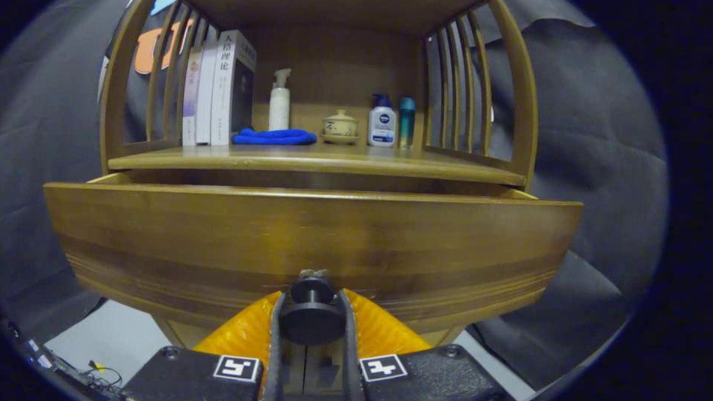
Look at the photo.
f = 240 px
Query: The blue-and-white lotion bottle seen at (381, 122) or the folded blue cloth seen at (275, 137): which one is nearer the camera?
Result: the folded blue cloth
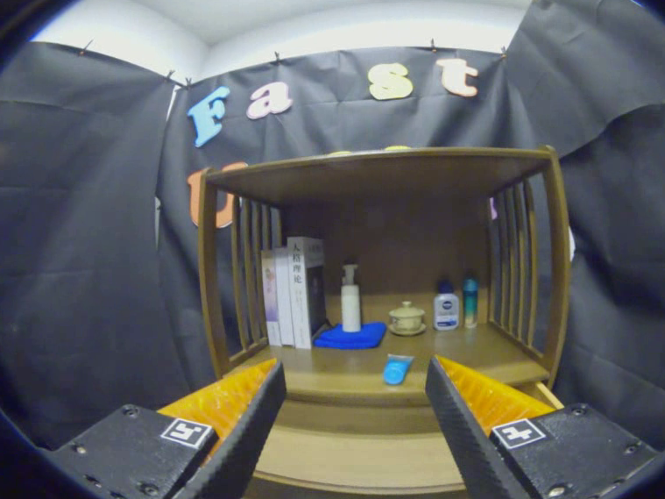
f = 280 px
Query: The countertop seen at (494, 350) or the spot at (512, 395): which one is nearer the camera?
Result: the spot at (512, 395)
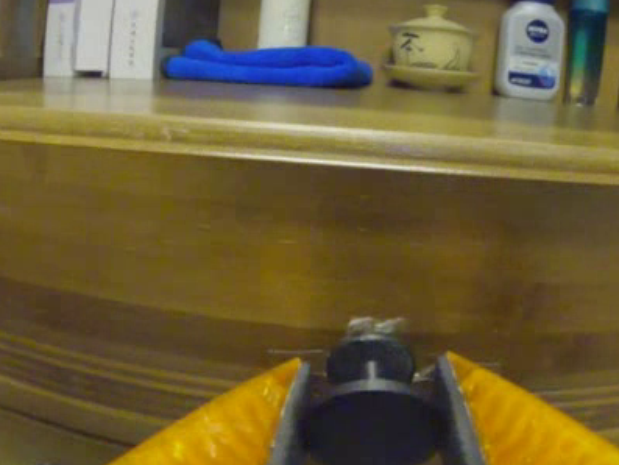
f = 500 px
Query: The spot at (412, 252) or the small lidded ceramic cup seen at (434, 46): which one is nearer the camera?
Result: the spot at (412, 252)
